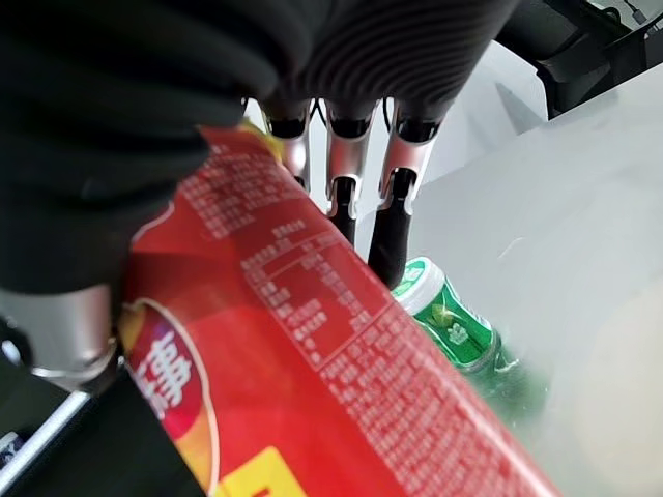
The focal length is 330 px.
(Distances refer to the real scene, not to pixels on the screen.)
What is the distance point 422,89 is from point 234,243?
5.7cm

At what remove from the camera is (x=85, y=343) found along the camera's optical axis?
0.069 m

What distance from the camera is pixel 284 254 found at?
0.077 meters

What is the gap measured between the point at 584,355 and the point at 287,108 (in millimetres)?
181

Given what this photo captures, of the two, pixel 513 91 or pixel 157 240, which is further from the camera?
pixel 513 91

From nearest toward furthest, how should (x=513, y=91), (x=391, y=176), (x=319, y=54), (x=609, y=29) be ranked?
(x=319, y=54)
(x=391, y=176)
(x=609, y=29)
(x=513, y=91)

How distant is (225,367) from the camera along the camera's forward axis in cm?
6.8

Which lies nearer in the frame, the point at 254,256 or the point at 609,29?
the point at 254,256

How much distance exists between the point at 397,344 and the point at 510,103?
1240 millimetres

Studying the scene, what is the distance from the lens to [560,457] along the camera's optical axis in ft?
0.462

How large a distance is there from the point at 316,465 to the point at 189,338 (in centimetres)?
3.6

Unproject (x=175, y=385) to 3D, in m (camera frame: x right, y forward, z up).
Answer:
(-0.030, 0.070, -0.026)

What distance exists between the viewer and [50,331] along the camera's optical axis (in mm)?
64

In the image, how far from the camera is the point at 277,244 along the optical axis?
7.8cm

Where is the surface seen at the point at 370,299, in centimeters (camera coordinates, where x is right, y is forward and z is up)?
(1.3, 7.8, -0.9)

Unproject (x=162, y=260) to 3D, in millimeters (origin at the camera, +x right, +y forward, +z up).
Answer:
(-35, 74, 1)

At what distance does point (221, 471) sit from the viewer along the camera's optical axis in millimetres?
65

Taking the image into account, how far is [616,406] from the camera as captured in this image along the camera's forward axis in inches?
5.34

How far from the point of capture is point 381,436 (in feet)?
0.211

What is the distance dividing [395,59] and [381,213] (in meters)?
0.070

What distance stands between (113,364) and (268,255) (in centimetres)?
4.6

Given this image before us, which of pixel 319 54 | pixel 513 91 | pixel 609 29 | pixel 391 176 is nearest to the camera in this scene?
pixel 319 54
